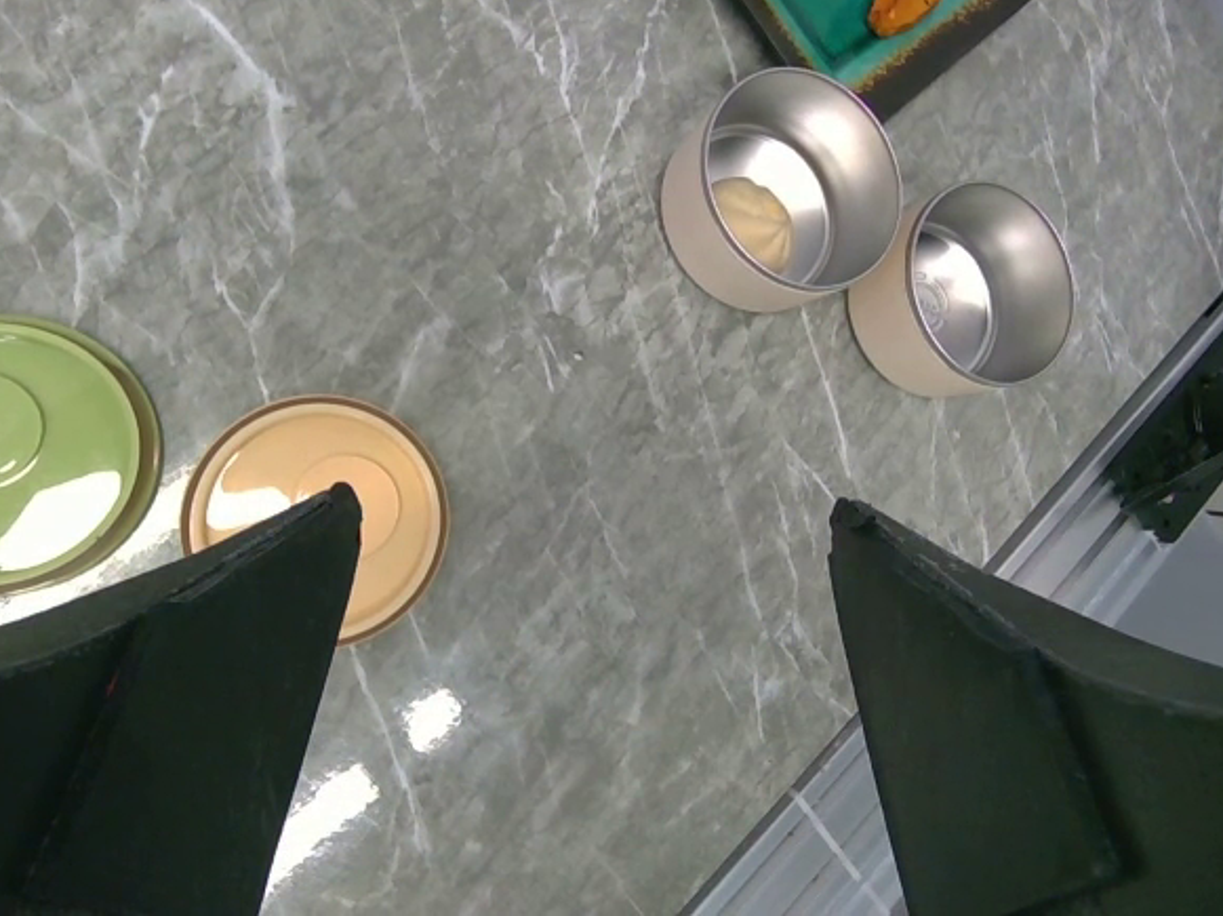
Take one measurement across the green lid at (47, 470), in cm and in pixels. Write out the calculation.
Physical size ≈ 9.8 cm
Edge pixels: (47, 331), (47, 571)
Size in pixels = 571 - 331 = 240 px
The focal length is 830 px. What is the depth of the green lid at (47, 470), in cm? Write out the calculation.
Distance from the camera = focal length × physical size / size in pixels = 830 × 9.8 / 240 = 33.9 cm
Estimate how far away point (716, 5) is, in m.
0.479
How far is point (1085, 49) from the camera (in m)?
0.582
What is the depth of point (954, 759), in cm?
9.3
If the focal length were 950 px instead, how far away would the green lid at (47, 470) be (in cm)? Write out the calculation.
Distance from the camera = focal length × physical size / size in pixels = 950 × 9.8 / 240 = 38.8 cm
